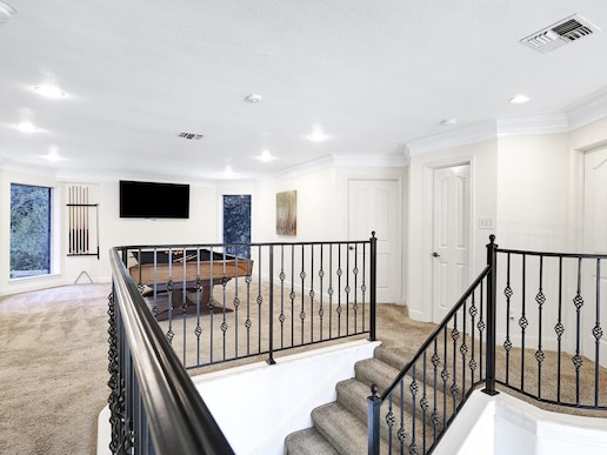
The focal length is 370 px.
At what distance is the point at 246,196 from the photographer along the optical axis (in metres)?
8.88

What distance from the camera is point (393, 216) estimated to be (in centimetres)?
552

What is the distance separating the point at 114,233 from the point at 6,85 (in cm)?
536

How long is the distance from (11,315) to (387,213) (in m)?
5.47

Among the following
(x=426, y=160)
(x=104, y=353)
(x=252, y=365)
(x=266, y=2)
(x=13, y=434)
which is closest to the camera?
(x=266, y=2)

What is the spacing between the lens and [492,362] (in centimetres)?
250

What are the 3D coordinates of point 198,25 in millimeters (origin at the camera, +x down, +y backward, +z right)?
(-1126, -2078, -577)

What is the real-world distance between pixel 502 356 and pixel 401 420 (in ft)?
5.45

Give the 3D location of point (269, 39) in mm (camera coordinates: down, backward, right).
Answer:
(-1132, -2214, -194)

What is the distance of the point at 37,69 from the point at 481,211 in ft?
13.5

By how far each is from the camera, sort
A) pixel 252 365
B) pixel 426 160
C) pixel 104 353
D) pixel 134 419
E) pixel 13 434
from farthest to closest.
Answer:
pixel 426 160 → pixel 104 353 → pixel 252 365 → pixel 13 434 → pixel 134 419

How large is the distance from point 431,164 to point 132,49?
11.3 ft

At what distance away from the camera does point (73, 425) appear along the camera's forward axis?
2.52 metres

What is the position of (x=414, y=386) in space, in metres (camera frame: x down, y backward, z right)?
(1.04, -2.36, 0.74)

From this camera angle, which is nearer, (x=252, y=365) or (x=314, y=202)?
(x=252, y=365)

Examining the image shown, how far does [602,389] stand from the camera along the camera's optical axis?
8.66 ft

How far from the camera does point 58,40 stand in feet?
7.55

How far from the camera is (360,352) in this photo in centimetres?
355

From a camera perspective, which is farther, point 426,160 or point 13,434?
point 426,160

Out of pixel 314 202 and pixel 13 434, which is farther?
pixel 314 202

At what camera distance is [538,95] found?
2.97 m

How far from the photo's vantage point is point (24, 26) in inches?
84.5

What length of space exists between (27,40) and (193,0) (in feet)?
3.90
